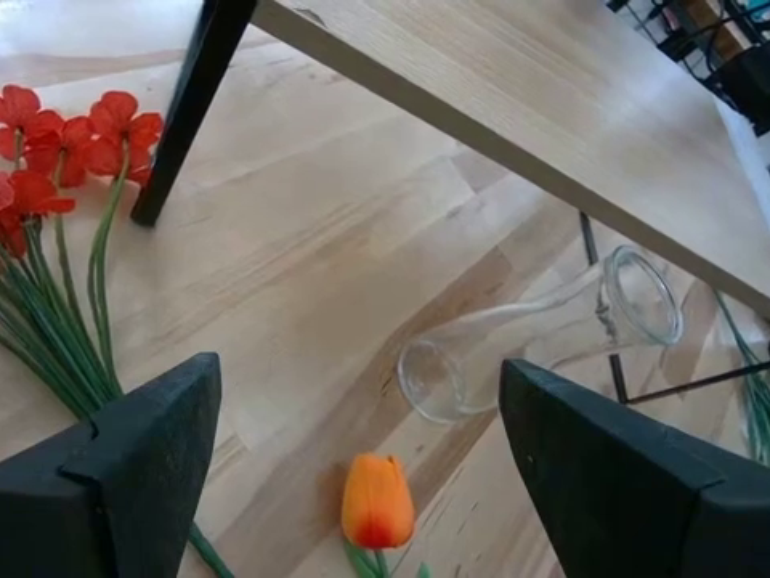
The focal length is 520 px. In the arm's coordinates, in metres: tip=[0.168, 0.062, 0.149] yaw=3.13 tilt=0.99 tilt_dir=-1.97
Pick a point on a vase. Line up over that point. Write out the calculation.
Vase: at (611, 312)
Spot straight below the gripper: (164, 497)
Offset right in the picture: about 0.157 m
Offset up in the picture: about 0.074 m
Picture right, in the arm's axes = (cos(yaw), sin(yaw)) = (cos(3.13), sin(3.13)) = (-1.000, 0.012)
Picture up, in the arm's axes = (-sin(yaw), cos(yaw)) = (-0.012, -1.000)
Move = offset right * picture right + offset up * picture up = 0.157 * (-1.000, 0.012) + 0.074 * (-0.012, -1.000) = (-0.158, -0.072) m
Target = tip + move = (0.168, 0.062) + (-0.158, -0.072) = (0.010, -0.010) m
Distance to move = sqrt((-0.158)^2 + (-0.072)^2) = 0.174 m
Already lined up (within 0.02 m)? 0.174 >= 0.02, so no
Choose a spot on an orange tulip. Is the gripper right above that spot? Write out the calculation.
Orange tulip: at (376, 498)
Spot straight below the gripper: (164, 497)
Offset right in the picture: about 0.093 m
Offset up in the picture: about 0.003 m
Picture right, in the arm's axes = (cos(yaw), sin(yaw)) = (cos(3.13), sin(3.13)) = (-1.000, 0.012)
Picture up, in the arm's axes = (-sin(yaw), cos(yaw)) = (-0.012, -1.000)
Move = offset right * picture right + offset up * picture up = 0.093 * (-1.000, 0.012) + 0.003 * (-0.012, -1.000) = (-0.093, -0.002) m
Target = tip + move = (0.168, 0.062) + (-0.093, -0.002) = (0.075, 0.060) m
Distance to move = sqrt((-0.093)^2 + (-0.002)^2) = 0.093 m
Lined up (within 0.02 m)? 0.093 >= 0.02, so no
